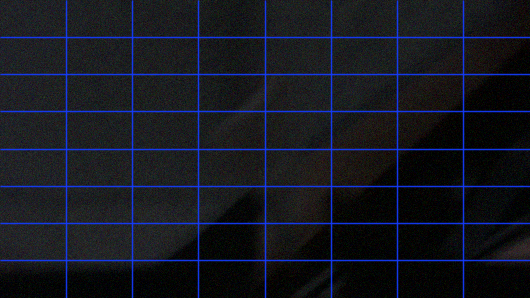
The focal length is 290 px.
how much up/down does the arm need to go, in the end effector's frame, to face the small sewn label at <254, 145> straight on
Up by 2.0 cm
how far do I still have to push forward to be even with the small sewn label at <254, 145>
0.7 cm
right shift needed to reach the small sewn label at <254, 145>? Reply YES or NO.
NO
